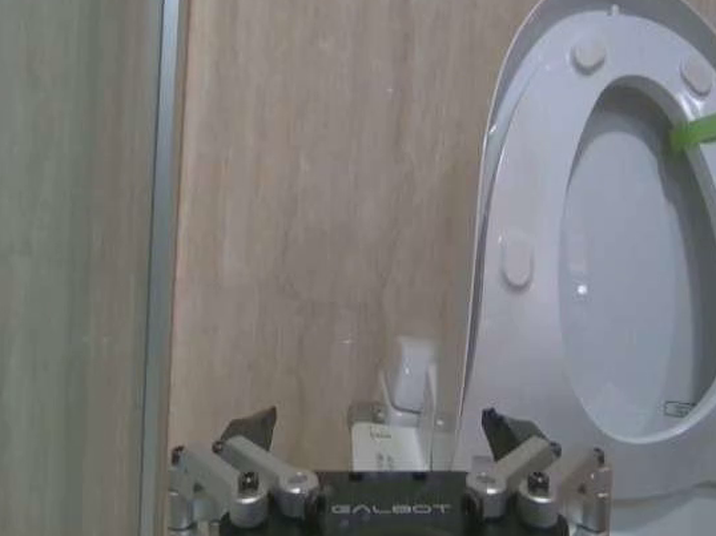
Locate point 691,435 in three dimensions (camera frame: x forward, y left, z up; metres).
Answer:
(0.459, -0.365, -0.138)

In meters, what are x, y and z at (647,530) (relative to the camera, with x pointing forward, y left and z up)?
(0.495, -0.343, -0.233)

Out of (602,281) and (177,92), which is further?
(177,92)

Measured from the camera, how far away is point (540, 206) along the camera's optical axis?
45.6 centimetres

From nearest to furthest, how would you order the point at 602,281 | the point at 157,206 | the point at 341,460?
the point at 602,281, the point at 157,206, the point at 341,460

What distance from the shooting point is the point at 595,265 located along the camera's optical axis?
503mm

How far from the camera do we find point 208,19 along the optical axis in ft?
2.327

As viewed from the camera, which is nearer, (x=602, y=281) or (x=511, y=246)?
(x=511, y=246)

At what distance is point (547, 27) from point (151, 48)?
537 millimetres

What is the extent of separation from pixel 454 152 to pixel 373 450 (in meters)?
0.416

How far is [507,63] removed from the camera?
48.1 centimetres

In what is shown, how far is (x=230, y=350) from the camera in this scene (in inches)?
29.39

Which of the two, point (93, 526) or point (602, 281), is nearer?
point (602, 281)

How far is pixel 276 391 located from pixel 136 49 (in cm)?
44.7

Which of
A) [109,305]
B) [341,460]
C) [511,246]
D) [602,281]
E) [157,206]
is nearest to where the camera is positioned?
[511,246]

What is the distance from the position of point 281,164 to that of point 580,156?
1.495 feet

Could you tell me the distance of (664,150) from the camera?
1.793ft

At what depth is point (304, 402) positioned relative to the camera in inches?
30.01

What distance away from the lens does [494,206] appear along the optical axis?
1.461ft

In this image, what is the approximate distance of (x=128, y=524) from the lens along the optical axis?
673mm

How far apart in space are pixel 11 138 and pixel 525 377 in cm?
48.9

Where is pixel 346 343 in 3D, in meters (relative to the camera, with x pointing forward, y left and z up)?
(0.764, 0.021, -0.101)

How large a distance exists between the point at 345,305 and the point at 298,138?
228 millimetres
